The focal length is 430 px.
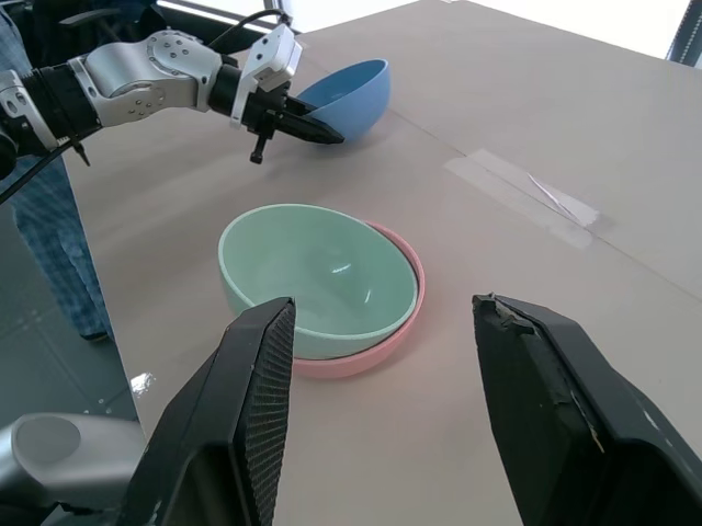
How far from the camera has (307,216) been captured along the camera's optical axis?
0.32 metres

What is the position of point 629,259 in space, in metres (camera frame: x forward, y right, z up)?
(0.369, 0.245, 0.004)

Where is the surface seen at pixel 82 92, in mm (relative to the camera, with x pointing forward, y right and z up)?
(364, -224, 147)

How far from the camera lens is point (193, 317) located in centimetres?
35.7

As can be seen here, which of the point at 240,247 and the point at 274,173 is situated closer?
the point at 240,247

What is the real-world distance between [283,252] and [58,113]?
23.3 cm

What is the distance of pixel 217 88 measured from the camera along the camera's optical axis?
0.40 metres

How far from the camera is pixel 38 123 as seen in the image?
0.35 m

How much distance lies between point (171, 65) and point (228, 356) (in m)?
0.39

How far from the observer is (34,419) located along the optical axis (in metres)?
0.40

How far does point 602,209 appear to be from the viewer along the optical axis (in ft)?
1.36

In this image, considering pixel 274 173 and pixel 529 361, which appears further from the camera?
pixel 274 173

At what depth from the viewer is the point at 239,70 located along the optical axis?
1.328 ft

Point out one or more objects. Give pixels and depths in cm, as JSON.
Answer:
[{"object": "pink bowl", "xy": [384, 349], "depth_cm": 26.2}]

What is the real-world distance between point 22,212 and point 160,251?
679mm

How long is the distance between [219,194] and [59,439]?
0.28 metres

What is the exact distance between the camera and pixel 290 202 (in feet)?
1.48

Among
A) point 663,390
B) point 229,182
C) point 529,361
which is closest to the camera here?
point 529,361
